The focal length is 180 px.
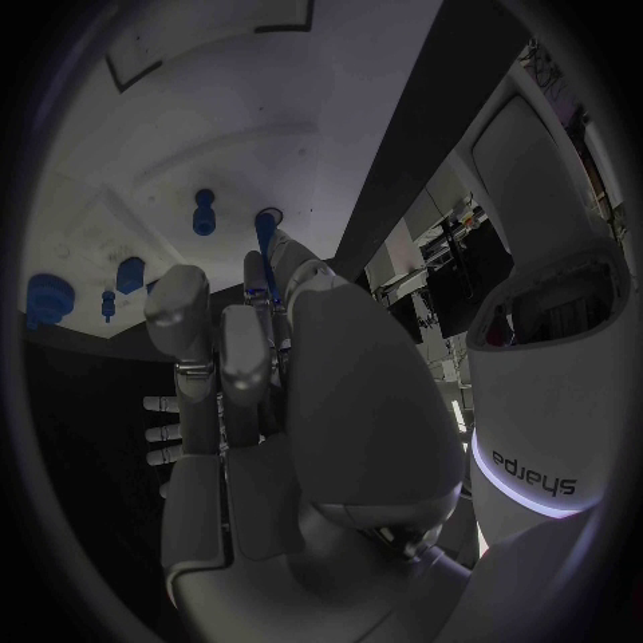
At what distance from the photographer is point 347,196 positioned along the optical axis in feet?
0.49

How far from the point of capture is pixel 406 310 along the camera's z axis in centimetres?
146.5

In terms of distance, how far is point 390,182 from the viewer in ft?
0.48

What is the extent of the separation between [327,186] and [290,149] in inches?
2.02

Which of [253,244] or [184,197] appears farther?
[253,244]

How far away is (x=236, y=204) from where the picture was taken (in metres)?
0.11

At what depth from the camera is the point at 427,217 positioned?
34.34 inches

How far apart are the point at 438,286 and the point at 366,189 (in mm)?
1124

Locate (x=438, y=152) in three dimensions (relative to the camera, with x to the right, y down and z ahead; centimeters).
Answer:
(11.4, -12.6, 11.7)

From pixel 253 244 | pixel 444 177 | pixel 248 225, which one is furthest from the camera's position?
pixel 444 177

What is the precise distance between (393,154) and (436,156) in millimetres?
54

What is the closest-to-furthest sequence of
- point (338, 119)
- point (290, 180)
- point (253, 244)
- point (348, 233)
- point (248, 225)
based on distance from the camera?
point (338, 119) < point (290, 180) < point (248, 225) < point (253, 244) < point (348, 233)

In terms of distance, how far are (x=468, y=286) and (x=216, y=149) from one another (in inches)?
45.26

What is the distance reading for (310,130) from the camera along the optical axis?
0.263 feet

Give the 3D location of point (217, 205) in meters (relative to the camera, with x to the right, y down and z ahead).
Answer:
(-0.066, -0.061, 0.100)

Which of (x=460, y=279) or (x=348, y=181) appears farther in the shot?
(x=460, y=279)

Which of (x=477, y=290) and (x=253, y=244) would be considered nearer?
(x=253, y=244)

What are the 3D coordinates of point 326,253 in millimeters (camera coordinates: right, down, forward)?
(12, -72, 237)

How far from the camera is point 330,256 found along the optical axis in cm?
24.8

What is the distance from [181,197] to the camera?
8.1 centimetres

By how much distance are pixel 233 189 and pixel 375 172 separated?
11.4 cm

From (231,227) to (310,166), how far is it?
0.227ft

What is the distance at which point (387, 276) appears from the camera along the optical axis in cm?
138.1
